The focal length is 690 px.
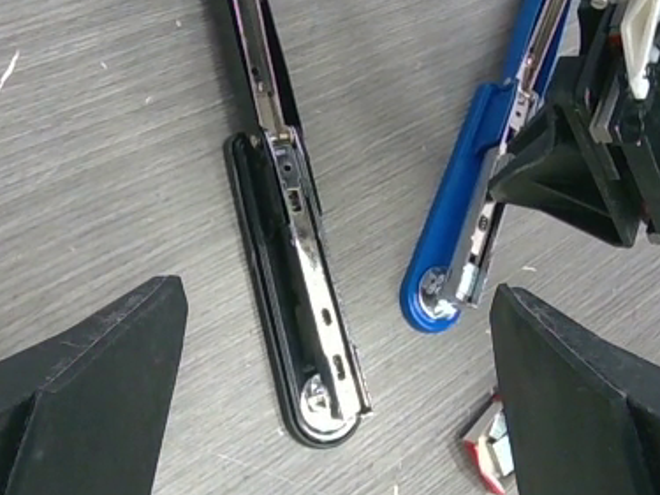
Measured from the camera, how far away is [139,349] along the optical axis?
119mm

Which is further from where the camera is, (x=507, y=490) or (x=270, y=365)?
(x=507, y=490)

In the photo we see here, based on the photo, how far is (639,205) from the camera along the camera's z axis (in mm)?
294

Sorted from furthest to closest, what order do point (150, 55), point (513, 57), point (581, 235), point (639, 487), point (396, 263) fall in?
point (581, 235) > point (513, 57) > point (396, 263) > point (150, 55) > point (639, 487)

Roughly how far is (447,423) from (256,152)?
0.18 m

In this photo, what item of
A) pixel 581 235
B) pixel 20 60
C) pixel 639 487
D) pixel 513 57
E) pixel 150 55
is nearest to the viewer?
pixel 639 487

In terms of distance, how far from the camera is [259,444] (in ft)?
1.08

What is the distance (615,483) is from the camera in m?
0.08

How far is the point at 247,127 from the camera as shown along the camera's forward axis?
12.88 inches

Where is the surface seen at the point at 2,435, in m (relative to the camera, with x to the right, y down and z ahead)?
(-0.033, 0.019, 0.072)

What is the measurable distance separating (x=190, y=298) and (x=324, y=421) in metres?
0.09

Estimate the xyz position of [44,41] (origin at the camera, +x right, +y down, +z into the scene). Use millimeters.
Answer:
(-128, -92, 307)

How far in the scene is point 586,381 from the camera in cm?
9.1

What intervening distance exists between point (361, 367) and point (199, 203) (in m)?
0.12

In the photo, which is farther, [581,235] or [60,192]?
[581,235]

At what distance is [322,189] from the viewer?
35.9cm

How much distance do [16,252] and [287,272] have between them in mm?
117

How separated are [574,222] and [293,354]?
14.8cm

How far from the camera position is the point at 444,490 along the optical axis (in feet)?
1.21

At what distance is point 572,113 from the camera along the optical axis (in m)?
0.25

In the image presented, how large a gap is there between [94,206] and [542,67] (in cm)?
26.4

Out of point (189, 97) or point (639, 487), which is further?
point (189, 97)

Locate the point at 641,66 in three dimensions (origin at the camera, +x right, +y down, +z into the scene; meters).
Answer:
(0.106, -0.062, 0.230)
